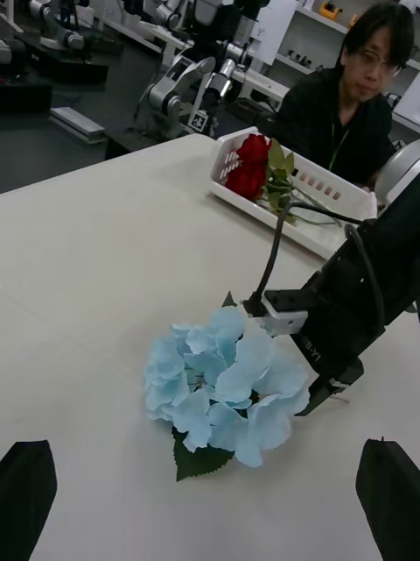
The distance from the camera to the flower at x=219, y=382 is 275 mm.
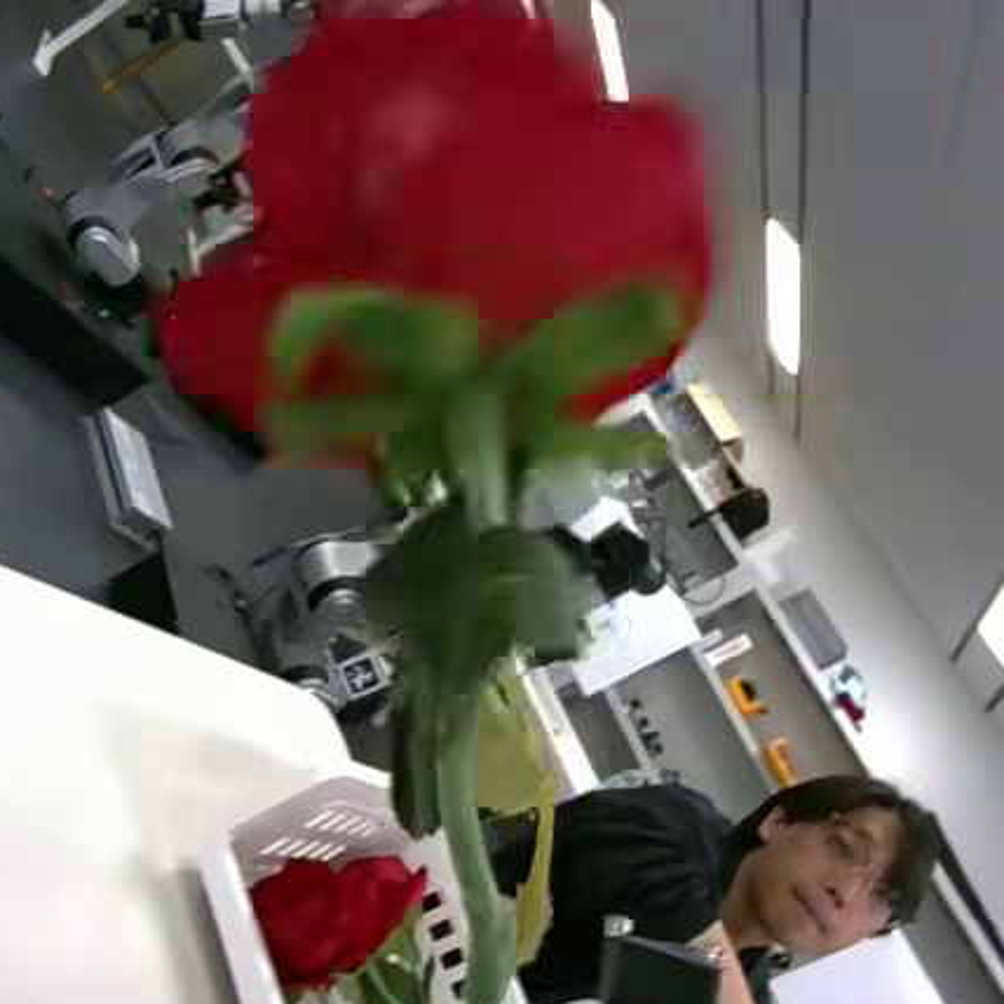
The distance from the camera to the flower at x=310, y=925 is 586 mm.
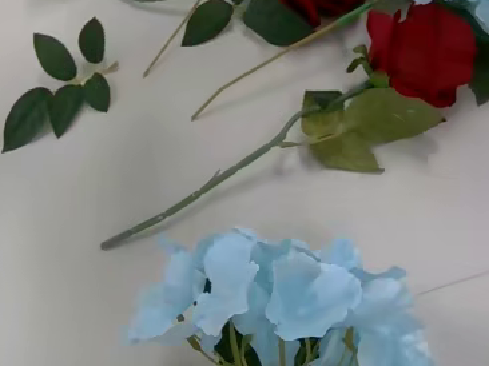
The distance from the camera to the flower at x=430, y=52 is 335 mm.
